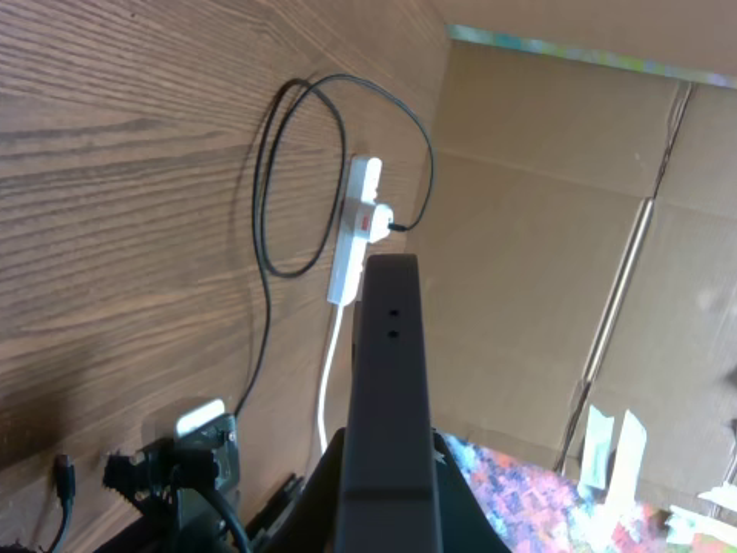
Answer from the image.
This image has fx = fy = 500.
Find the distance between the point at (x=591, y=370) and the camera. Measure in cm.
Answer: roughly 99 centimeters
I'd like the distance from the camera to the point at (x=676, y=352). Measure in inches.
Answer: roughly 36 inches
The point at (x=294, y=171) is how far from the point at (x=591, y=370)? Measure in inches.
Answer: roughly 30 inches
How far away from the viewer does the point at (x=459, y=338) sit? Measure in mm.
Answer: roughly 1070 millimeters
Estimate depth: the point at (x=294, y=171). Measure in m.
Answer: roughly 0.51 meters
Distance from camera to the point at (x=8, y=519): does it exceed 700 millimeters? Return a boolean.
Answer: false
